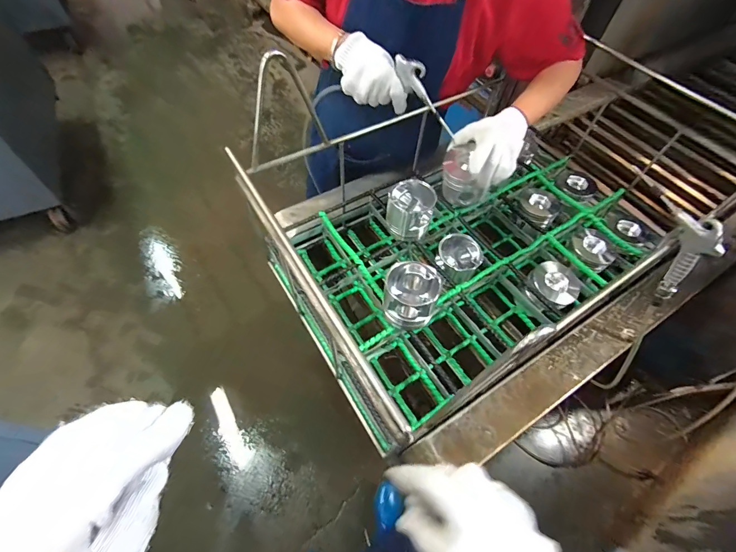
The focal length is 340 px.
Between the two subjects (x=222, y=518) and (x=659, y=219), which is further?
(x=222, y=518)

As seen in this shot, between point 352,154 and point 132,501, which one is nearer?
point 132,501

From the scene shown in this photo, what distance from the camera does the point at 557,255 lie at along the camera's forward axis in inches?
31.79

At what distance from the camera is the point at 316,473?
1202 millimetres

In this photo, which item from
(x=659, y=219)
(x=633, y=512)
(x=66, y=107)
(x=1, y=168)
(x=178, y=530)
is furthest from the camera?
(x=66, y=107)

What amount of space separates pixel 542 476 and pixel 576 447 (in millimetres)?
165

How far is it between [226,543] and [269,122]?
7.366 feet

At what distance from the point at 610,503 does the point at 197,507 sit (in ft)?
4.825

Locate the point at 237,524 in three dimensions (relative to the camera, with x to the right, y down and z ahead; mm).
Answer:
(-416, 791, 1094)

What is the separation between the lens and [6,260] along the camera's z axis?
1655 millimetres

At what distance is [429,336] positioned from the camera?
734 mm

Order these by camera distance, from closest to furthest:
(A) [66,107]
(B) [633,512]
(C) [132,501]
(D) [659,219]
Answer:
1. (C) [132,501]
2. (D) [659,219]
3. (B) [633,512]
4. (A) [66,107]

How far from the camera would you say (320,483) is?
118.4 cm

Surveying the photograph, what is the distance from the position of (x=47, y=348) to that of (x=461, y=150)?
6.329 feet

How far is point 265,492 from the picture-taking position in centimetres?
114.7

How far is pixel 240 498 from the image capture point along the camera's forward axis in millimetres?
1131

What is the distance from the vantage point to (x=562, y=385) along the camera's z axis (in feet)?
2.105

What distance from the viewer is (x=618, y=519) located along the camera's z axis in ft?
4.046

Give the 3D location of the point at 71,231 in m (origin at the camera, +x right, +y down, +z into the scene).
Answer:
(-1.438, -0.215, 1.666)

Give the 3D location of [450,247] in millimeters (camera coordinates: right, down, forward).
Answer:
(188, -65, 780)

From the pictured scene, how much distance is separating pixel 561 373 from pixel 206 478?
1157 mm

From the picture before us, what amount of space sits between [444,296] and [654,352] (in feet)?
3.703

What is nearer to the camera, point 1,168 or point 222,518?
point 222,518
